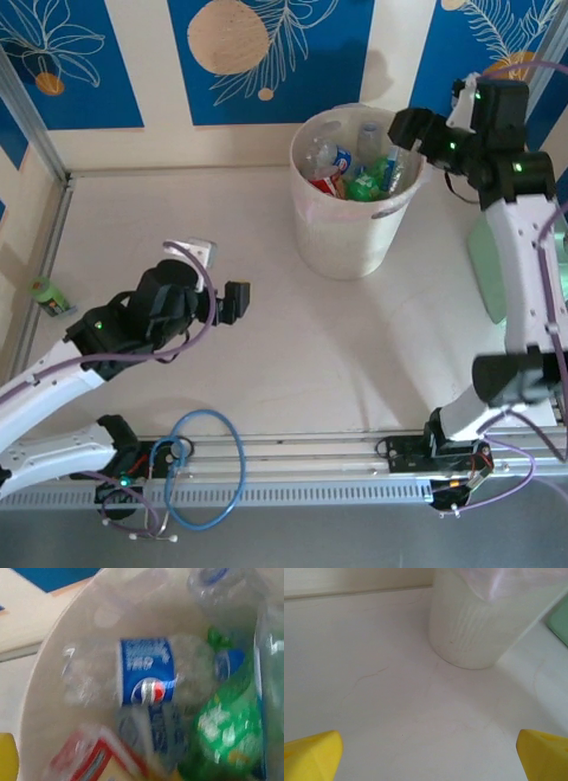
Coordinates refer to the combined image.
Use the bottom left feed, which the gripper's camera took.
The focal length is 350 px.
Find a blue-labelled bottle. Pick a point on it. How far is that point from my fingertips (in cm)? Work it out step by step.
Where the fingertips would meet: at (161, 751), depth ~ 9.4 cm
Blue-labelled bottle: at (141, 676), depth ~ 27.0 cm
Ahead = object depth - fingertip depth = 27.0 - 9.4 = 17.6 cm
Right of the fingertips ~ -1.3 cm
Down from the fingertips ~ 0.5 cm
Straight-line distance = sqrt(ahead**2 + right**2 + down**2) = sqrt(17.6**2 + (-1.3)**2 + 0.5**2) = 17.7 cm
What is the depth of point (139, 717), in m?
0.313
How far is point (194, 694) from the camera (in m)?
0.297
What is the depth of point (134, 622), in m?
0.358
